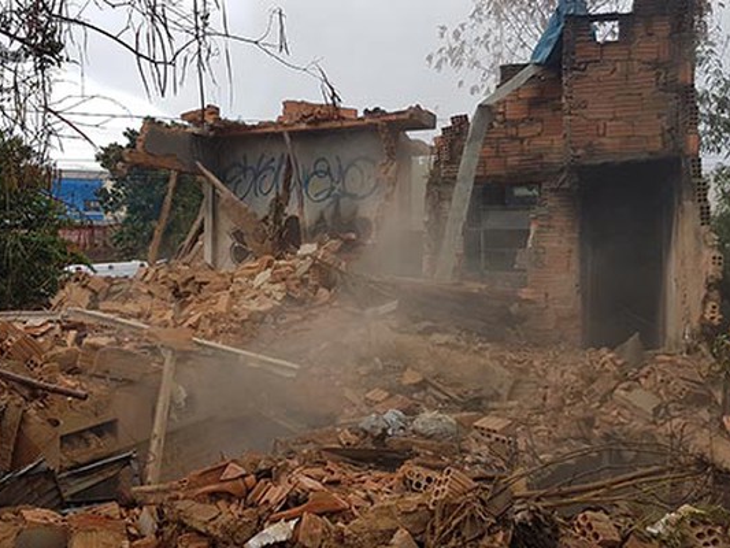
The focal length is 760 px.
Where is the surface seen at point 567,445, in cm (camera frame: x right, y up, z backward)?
(189, -161, -704)

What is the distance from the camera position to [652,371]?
27.6 ft

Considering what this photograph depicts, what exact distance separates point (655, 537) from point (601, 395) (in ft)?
13.4

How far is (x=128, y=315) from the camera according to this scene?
9381mm

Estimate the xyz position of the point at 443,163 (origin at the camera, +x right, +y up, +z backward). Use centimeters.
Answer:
(112, 159, -1086)

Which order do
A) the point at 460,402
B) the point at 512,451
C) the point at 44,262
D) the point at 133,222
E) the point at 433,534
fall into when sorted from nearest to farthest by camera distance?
1. the point at 433,534
2. the point at 512,451
3. the point at 460,402
4. the point at 44,262
5. the point at 133,222

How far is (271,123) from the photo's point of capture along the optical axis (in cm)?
1373

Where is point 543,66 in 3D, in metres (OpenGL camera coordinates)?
(2.38, 2.78, -10.10)

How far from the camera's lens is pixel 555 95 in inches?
400

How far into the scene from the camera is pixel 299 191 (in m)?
13.7

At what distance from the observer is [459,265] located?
10.6 m

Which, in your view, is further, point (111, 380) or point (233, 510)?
point (111, 380)

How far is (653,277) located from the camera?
10.6 meters

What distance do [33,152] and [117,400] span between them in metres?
4.53

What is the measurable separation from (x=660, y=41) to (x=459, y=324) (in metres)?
4.29

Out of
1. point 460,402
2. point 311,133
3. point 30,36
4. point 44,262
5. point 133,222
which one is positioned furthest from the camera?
point 133,222

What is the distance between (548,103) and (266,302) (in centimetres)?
461

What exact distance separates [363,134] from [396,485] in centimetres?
960

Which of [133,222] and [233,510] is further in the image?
[133,222]

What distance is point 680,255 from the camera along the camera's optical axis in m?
9.39

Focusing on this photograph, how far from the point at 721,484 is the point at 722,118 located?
10.6 m

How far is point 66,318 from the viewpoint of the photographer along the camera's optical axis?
28.7 ft

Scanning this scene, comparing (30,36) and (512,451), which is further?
(512,451)
